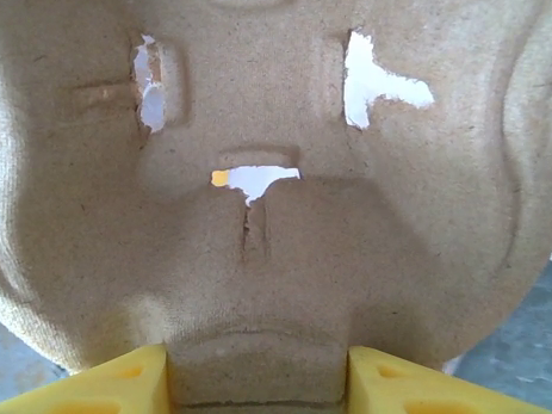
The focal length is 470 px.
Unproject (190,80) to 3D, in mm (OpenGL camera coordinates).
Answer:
(-21, 31, -112)

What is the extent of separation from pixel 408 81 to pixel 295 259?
44 millimetres

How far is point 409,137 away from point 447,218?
1.9 centimetres

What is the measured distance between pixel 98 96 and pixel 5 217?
0.101 ft

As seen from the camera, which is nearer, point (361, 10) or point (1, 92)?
point (1, 92)

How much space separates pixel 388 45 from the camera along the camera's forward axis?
100 mm

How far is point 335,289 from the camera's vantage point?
0.10 m

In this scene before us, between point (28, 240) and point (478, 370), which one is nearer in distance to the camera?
point (28, 240)

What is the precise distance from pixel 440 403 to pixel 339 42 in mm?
81

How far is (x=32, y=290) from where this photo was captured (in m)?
0.08

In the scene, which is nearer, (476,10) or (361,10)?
(476,10)

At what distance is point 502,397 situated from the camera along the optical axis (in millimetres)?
71

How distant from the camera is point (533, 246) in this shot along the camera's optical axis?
8.3 cm

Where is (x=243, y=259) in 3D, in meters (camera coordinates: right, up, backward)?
(-0.007, -0.011, -0.099)

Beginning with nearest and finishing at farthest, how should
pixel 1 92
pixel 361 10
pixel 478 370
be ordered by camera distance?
1. pixel 1 92
2. pixel 361 10
3. pixel 478 370

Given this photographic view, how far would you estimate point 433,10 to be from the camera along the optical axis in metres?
0.09

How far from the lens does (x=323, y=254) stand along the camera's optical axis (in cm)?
10.1

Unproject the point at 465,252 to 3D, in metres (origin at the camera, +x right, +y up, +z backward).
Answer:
(0.035, -0.008, -0.088)

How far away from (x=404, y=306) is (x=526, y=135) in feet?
0.13

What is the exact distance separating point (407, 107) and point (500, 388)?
39.4cm

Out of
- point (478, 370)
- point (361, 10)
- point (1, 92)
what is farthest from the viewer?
point (478, 370)

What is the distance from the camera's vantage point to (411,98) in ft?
0.32

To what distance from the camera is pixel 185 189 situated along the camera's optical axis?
11.6 centimetres
